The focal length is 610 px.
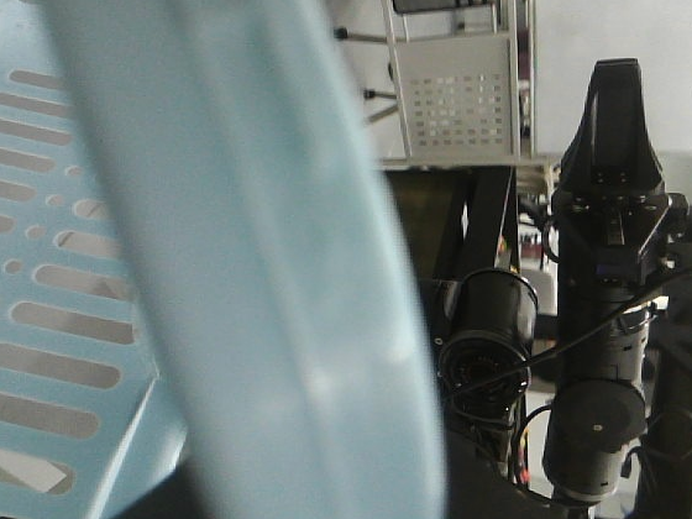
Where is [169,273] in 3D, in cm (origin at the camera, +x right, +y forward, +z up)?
(-1.9, 6.4, -0.2)

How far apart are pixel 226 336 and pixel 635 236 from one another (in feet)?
1.070

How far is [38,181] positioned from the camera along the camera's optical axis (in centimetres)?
28.7

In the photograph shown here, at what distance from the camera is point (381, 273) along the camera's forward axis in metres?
0.063

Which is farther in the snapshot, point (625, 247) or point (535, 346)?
point (535, 346)

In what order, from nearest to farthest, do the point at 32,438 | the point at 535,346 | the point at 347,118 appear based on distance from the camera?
the point at 347,118 → the point at 32,438 → the point at 535,346

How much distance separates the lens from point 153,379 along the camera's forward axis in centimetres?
24.6

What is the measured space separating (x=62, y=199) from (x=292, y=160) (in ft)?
0.837

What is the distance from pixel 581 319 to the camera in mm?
371

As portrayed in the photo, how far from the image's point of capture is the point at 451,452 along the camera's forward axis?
8.3 centimetres

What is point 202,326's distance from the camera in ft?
0.211

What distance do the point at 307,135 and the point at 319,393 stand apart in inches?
1.08

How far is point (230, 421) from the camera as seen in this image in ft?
0.217

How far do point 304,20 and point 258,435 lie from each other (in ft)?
0.147

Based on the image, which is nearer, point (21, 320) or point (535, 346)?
point (21, 320)

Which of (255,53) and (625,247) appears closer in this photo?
(255,53)

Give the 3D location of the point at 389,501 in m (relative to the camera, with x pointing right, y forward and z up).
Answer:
(0.005, 0.071, -0.027)

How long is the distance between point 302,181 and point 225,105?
0.012 m

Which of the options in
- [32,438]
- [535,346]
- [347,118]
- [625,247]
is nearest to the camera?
[347,118]

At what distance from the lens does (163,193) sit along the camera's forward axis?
0.064 metres

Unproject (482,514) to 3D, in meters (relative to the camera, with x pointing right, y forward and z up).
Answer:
(0.016, 0.074, -0.030)

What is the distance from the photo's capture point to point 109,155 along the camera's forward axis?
71 mm
